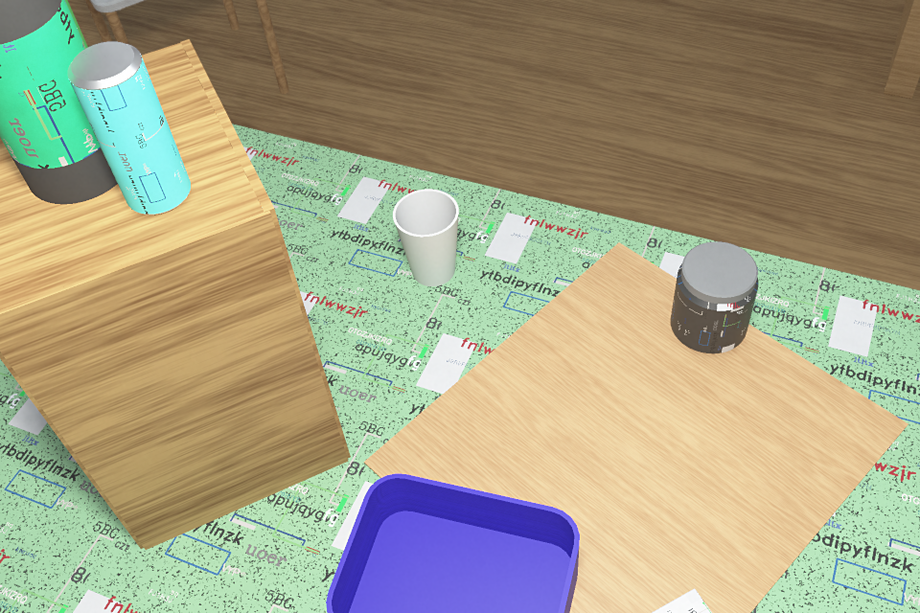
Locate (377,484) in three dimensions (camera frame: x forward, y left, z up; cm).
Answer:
(98.1, 8.2, -17.7)

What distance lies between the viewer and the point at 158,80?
35.53 inches

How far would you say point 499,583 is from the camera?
981mm

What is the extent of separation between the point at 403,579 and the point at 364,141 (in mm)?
1895

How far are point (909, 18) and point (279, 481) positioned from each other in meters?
2.176

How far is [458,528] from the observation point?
1.022 metres

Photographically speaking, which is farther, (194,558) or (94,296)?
(194,558)

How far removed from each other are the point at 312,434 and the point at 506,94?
195.4cm

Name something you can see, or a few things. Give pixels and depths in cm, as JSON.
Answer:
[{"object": "cup", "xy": [432, 249], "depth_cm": 117.2}]

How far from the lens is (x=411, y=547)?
1.012 meters

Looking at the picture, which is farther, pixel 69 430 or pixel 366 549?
pixel 366 549

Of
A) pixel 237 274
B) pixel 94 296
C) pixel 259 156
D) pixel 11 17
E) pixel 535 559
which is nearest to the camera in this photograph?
pixel 11 17

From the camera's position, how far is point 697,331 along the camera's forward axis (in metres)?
1.112

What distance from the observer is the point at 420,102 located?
2.816 meters

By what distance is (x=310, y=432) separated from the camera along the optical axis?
3.341ft

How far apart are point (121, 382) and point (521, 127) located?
78.95 inches

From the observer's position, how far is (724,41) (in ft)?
9.483

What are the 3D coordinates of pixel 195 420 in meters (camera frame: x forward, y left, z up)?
(0.924, 0.248, -0.107)
